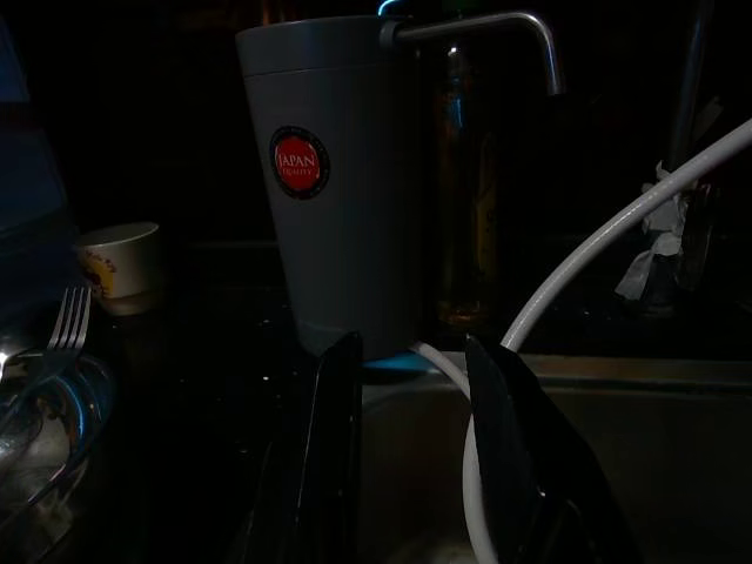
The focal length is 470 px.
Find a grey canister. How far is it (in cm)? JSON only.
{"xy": [333, 96], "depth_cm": 29.6}
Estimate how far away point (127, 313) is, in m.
0.487
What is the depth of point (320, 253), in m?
0.339
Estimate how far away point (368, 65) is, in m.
0.293
